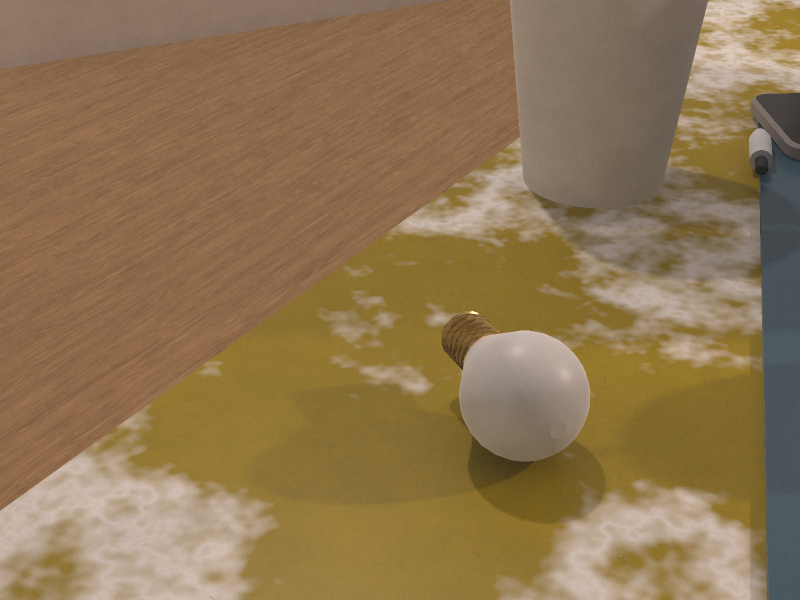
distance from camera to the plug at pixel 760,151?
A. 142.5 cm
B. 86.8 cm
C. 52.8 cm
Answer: C. 52.8 cm
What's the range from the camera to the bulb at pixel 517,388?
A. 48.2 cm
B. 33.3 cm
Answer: B. 33.3 cm
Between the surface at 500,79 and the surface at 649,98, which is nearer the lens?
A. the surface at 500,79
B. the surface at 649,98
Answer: B. the surface at 649,98
